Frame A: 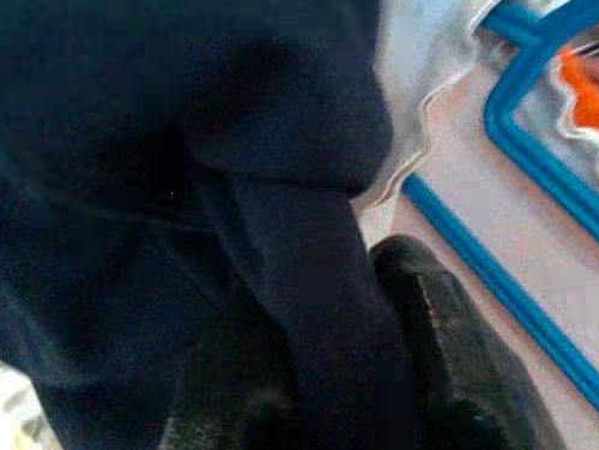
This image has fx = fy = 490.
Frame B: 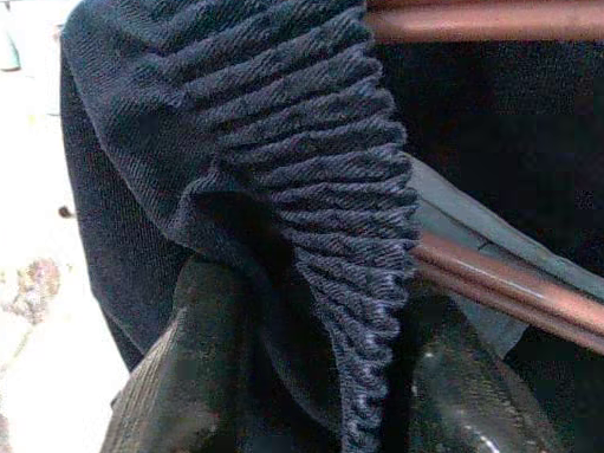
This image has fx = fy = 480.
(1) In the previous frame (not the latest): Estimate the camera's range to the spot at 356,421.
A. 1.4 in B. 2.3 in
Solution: B
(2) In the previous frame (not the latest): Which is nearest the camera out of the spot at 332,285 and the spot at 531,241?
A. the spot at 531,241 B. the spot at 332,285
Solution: B
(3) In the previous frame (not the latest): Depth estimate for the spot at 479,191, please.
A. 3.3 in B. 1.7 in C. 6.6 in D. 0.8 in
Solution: C
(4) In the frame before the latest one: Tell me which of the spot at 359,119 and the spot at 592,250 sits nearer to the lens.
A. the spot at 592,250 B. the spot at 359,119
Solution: B
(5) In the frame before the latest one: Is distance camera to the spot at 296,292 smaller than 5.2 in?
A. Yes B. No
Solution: A
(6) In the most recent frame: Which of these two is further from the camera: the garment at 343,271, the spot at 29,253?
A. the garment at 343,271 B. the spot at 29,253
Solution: B
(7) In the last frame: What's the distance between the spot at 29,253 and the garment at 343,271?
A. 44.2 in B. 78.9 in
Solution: A
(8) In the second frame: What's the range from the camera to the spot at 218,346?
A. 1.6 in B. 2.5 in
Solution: B
